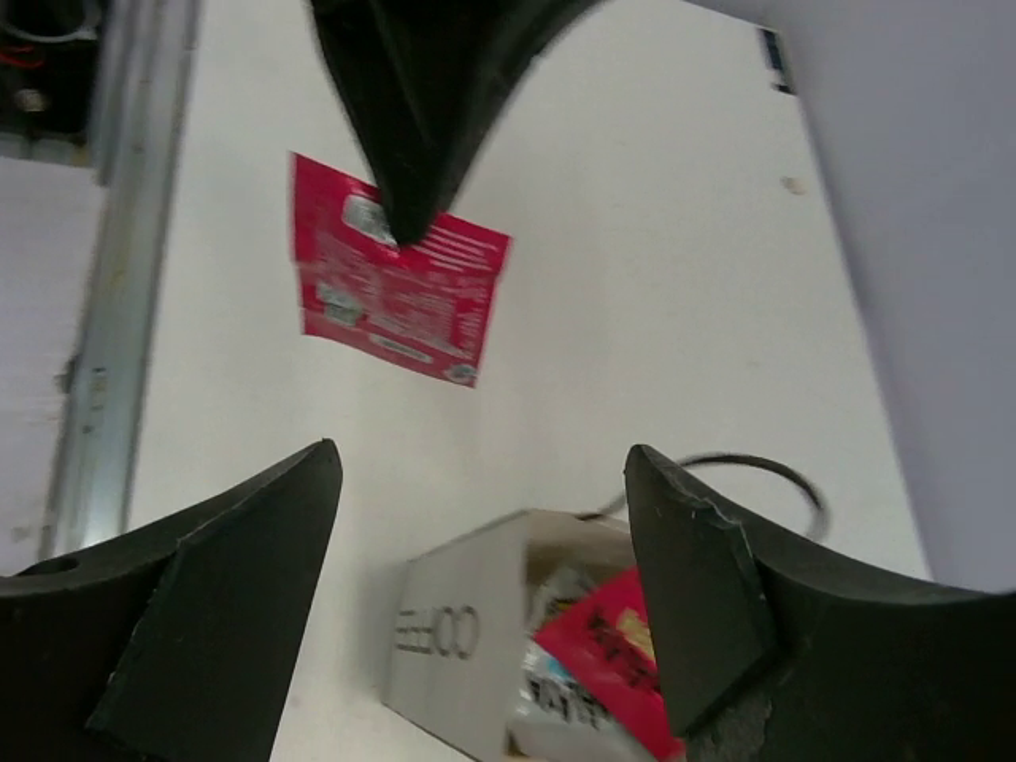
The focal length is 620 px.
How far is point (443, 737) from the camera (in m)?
0.28
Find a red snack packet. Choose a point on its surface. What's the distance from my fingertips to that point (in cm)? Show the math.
Where the fingertips would meet: pixel (482, 459), depth ≈ 14.9 cm
Red snack packet: pixel (410, 305), depth ≈ 25.7 cm
Forward = object depth − fingertip depth = 25.7 − 14.9 = 10.8 cm
Right of the fingertips ≈ -3.4 cm
Down from the fingertips ≈ -5.1 cm
Total distance = √(forward² + right² + down²) = √(10.8² + (-3.4)² + (-5.1)²) = 12.4 cm
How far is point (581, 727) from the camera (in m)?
0.29
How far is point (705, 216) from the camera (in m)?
0.67
